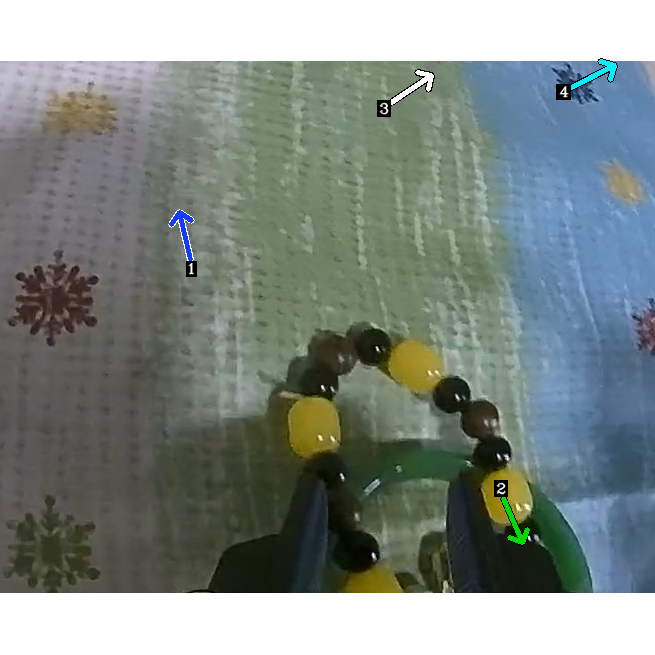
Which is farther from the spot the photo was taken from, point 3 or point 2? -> point 3
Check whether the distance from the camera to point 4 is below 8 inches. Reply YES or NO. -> NO
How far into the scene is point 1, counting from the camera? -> 6.4 inches
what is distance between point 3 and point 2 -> 7.0 inches
